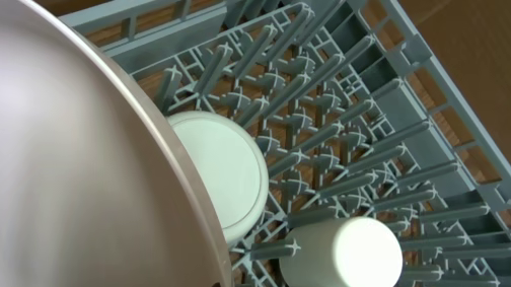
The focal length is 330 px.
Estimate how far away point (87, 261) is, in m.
0.11
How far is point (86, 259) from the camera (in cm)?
11.3
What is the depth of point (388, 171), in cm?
39.3
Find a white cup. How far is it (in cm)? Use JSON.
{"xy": [344, 264], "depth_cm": 23.2}
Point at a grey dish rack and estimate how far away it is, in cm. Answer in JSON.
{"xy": [319, 71], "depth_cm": 32.8}
